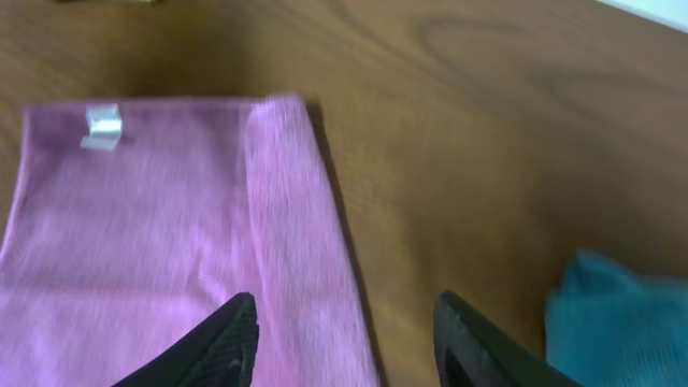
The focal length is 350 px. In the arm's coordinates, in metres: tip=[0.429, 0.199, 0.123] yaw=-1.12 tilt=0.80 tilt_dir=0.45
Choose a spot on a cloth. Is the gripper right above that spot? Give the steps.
Cloth: pixel (185, 219)
Where the gripper would land: (341, 325)
Gap right in the picture ≈ -0.106 m
Gap up in the picture ≈ 0.066 m
Picture right, in the arm's axes = (cos(yaw), sin(yaw)) = (cos(-1.12), sin(-1.12)) = (0.436, -0.900)
Picture up, in the arm's axes = (-sin(yaw), cos(yaw)) = (0.900, 0.436)
Move = gap right · picture right + gap up · picture up = -0.106 · (0.436, -0.900) + 0.066 · (0.900, 0.436) = (0.013, 0.124) m
Goal = tip + move = (0.429, 0.199) + (0.013, 0.124) = (0.442, 0.323) m
Distance to move = √(0.013² + 0.124²) = 0.125 m
Lined up (within 0.02 m)? 0.125 ≥ 0.02, so no
